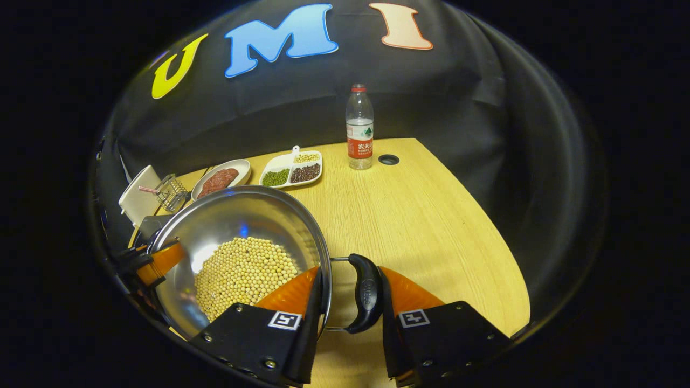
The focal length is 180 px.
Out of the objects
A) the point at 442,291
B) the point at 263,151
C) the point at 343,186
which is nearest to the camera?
the point at 442,291

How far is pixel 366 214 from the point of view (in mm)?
301

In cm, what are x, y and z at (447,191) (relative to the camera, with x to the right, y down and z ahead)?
(21.6, -1.6, 32.5)

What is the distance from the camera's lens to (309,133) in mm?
502

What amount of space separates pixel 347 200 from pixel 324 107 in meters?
0.336

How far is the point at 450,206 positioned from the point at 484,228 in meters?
0.086

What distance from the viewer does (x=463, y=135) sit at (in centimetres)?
49.3

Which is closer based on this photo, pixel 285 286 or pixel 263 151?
pixel 285 286

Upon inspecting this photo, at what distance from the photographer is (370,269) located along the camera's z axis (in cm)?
11.9

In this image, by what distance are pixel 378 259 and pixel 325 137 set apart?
1.459 feet

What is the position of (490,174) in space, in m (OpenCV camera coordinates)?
(0.592, -0.109, 0.522)

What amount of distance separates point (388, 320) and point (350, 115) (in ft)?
1.244

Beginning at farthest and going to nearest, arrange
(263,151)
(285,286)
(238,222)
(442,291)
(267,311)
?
(263,151)
(238,222)
(442,291)
(285,286)
(267,311)

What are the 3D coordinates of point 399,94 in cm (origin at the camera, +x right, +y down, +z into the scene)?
(16.1, -36.0, 42.1)

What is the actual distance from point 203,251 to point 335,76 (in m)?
0.557

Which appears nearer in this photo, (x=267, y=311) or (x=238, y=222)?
(x=267, y=311)

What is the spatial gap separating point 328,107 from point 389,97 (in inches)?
7.41

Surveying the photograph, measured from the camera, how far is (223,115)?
1.307 ft

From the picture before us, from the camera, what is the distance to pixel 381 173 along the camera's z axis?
1.298 ft

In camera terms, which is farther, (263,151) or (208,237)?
(263,151)

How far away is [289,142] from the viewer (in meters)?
0.518

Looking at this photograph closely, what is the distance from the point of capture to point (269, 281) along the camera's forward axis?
17.2cm

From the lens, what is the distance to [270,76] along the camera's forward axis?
346mm
